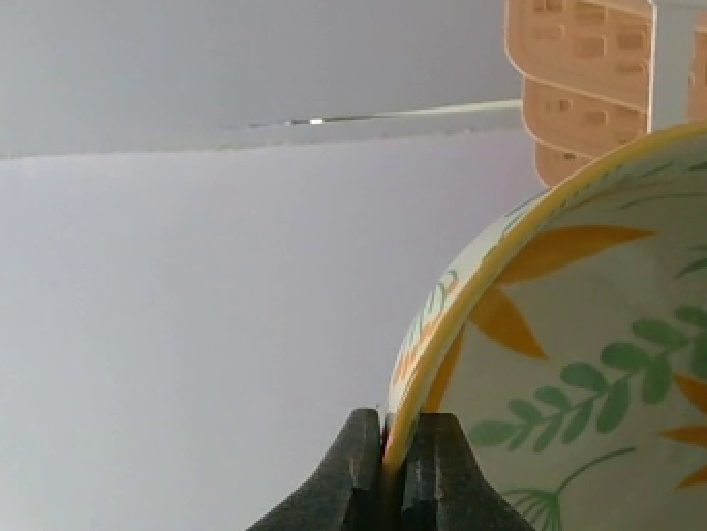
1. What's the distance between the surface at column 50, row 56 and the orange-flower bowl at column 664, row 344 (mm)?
564
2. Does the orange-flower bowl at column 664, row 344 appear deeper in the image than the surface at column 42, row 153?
No
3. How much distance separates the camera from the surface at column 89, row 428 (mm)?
722
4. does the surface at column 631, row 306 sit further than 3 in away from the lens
Yes
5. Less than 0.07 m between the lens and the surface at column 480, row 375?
No
